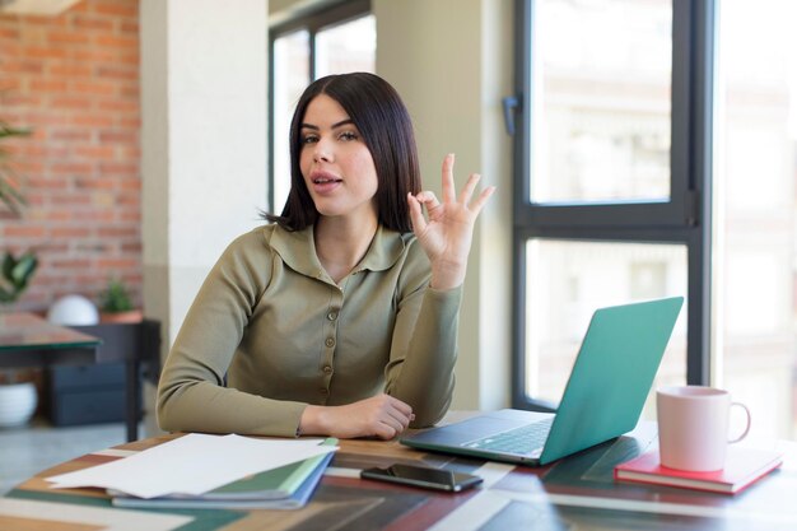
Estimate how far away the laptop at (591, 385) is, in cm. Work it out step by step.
Opposite edges: (445, 453), (683, 296)
Physical size across the line of sight ≈ 36.1 cm
Apparent size = √((683 - 445)² + (453 - 296)²) = 285 px
Focal length ≈ 960 px
Depth = focal length · physical size / apparent size = 960 · 36.1 / 285 = 121.6 cm
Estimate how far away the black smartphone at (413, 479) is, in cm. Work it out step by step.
Opposite edges: (365, 468), (478, 484)
Physical size across the line of sight ≈ 12.8 cm
Apparent size = √((478 - 365)² + (484 - 468)²) = 114 px
Depth = focal length · physical size / apparent size = 960 · 12.8 / 114 = 107.8 cm
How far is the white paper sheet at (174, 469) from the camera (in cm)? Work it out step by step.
Opposite edges: (47, 480), (336, 440)
Physical size across the line of sight ≈ 33.3 cm
Apparent size = √((336 - 47)² + (480 - 440)²) = 292 px
Depth = focal length · physical size / apparent size = 960 · 33.3 / 292 = 109.5 cm
